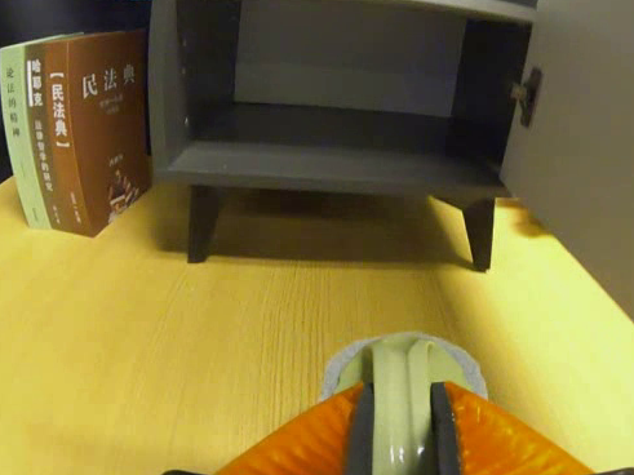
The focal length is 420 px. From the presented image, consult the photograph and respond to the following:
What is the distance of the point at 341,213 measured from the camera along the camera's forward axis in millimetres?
571

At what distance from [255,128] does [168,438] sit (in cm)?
38.5

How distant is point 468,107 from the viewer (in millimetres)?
510

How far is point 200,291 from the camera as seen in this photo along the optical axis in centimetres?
41.7

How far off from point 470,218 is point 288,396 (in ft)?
1.033

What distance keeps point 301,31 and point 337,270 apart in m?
0.391

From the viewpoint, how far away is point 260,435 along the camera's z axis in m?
0.276

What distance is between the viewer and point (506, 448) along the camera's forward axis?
85 millimetres

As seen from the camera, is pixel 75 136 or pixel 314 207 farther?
pixel 314 207

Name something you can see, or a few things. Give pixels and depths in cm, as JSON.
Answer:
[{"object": "open cabinet", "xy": [340, 20], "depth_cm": 52.2}, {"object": "table", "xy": [94, 368], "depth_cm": 31.2}, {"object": "pale cup", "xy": [404, 407], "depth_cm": 11.7}]

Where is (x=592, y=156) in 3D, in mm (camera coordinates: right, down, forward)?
(190, -61, 236)

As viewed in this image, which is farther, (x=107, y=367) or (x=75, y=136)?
(x=75, y=136)

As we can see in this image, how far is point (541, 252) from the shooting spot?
50.3cm

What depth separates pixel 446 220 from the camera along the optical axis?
0.571 meters

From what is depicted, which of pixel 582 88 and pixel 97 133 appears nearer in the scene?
pixel 582 88

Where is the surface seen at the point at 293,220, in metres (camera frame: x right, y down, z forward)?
(-0.031, -0.026, 0.548)

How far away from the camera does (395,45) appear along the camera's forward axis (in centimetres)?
54.0

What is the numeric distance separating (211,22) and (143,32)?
142 millimetres
